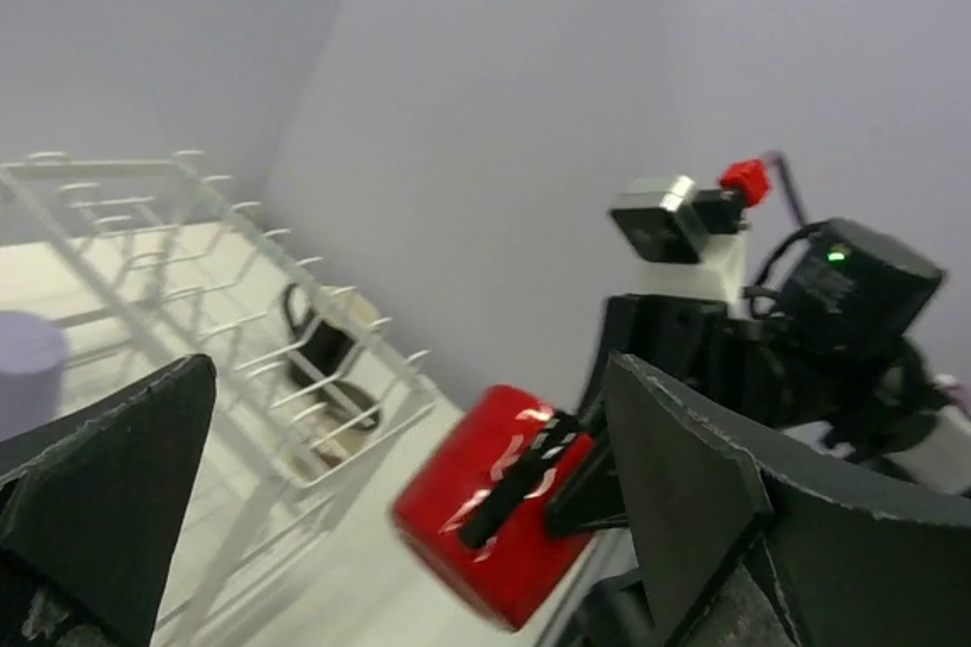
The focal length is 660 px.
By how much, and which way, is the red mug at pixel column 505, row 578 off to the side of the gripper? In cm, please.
3.7cm right

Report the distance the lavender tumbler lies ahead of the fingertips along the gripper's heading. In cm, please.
14.9cm

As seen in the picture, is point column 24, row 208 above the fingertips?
yes

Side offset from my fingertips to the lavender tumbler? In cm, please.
25.7cm left

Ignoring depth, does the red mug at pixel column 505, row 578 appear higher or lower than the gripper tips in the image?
lower

